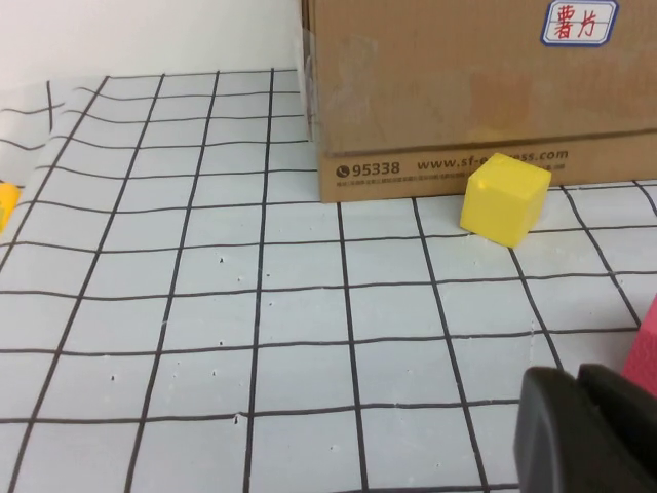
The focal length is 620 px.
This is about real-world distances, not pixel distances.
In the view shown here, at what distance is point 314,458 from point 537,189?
7.61 inches

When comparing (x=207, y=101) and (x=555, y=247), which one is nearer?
(x=555, y=247)

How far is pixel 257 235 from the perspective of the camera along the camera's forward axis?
15.11 inches

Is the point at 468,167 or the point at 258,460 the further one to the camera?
the point at 468,167

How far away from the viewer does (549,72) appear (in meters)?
0.349

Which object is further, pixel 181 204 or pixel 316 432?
pixel 181 204

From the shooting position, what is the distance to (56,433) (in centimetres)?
28.0

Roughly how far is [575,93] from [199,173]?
24.9cm

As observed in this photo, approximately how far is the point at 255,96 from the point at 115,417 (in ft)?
1.068

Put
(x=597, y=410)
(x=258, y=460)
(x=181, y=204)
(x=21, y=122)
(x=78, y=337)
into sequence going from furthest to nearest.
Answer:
(x=21, y=122) > (x=181, y=204) > (x=78, y=337) > (x=258, y=460) > (x=597, y=410)

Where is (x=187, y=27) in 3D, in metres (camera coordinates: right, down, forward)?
(-0.119, -0.197, 0.540)

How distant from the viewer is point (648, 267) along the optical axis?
0.351 meters

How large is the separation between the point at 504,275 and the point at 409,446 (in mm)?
125

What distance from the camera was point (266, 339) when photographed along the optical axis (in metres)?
0.319

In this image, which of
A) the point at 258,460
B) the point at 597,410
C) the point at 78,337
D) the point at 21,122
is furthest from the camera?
the point at 21,122

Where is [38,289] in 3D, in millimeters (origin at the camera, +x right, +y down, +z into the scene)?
(-161, 19, 353)

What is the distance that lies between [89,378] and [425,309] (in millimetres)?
173

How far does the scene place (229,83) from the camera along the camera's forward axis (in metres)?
0.550

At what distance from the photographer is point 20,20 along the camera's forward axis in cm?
52.3

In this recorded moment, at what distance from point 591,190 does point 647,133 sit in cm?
4.7

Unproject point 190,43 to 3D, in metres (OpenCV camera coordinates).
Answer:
(-0.118, -0.186, 0.549)

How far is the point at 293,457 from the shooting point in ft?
0.877

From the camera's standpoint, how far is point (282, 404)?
28.8 centimetres
